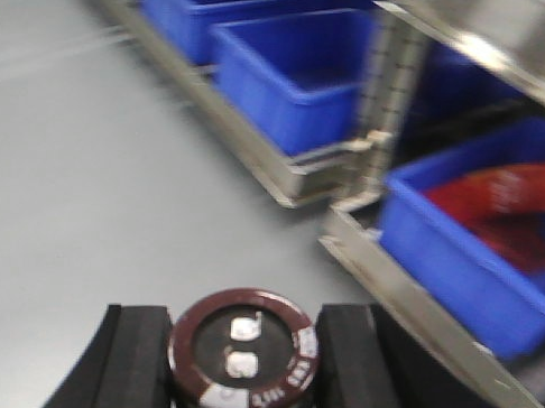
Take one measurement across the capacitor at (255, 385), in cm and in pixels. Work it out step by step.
Physical size: about 2.7 cm
Edges: (175, 385), (311, 385)
Size in pixels = 311 - 175 = 136 px
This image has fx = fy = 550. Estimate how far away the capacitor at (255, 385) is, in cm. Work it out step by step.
Depth = focal length * physical size / size in pixels = 550 * 2.7 / 136 = 10.9 cm
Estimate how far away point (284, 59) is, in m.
1.416
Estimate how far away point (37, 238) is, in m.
1.481
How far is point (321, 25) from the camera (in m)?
1.418
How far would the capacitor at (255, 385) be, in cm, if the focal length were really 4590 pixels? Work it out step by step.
Depth = focal length * physical size / size in pixels = 4590 * 2.7 / 136 = 91.1 cm
